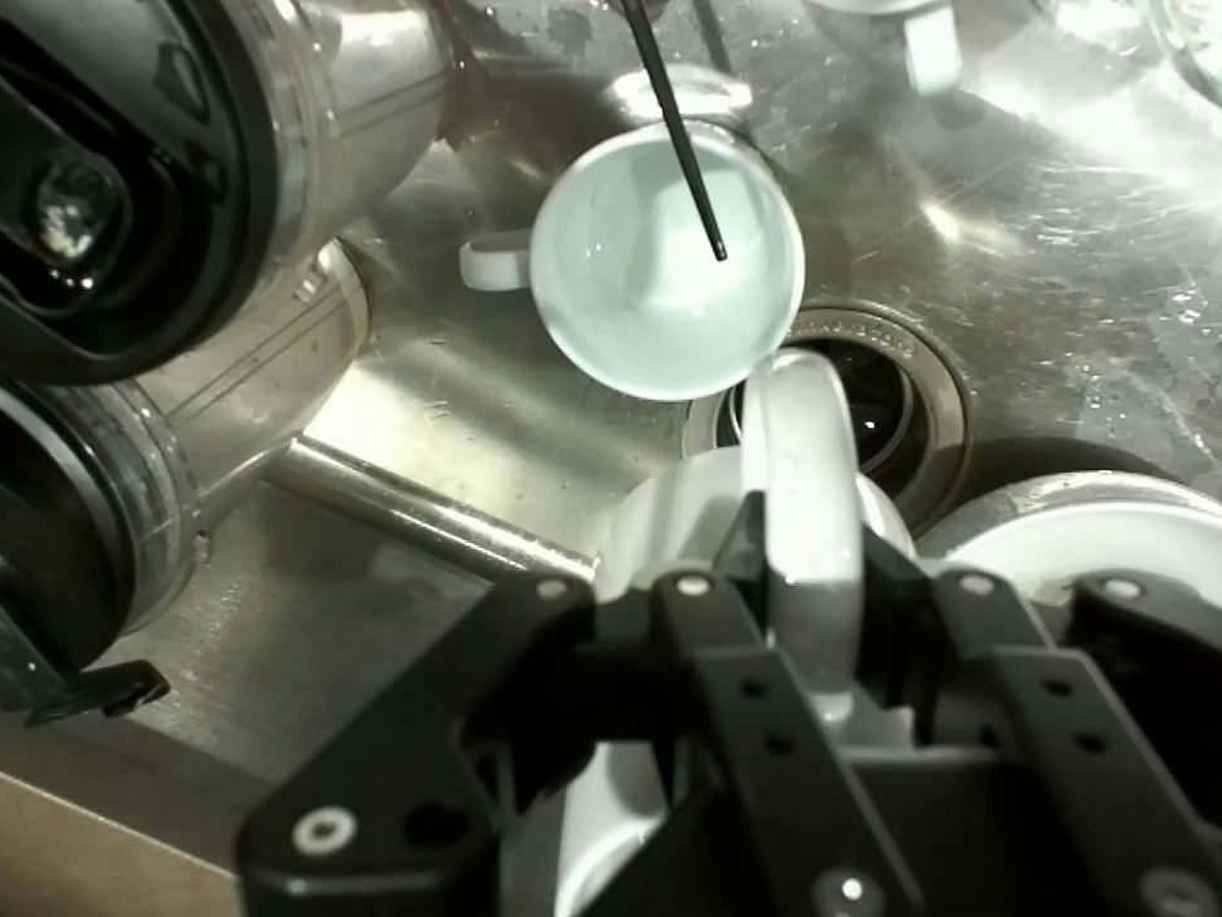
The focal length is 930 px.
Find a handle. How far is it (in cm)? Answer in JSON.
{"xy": [495, 271], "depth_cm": 31.5}
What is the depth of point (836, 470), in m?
0.148
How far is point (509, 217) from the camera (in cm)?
36.9
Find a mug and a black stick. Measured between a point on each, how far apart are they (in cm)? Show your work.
Mug: at (665, 320), depth ≈ 35.2 cm
Black stick: at (682, 138), depth ≈ 27.3 cm
Offset across the image ≈ 4.2 cm
Depth offset = 35.2 − 27.3 = 7.9 cm
Distance = √(offset across the image² + depth offset²) = √(4.2² + 7.9²) = 8.9 cm
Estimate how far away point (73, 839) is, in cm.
28.1
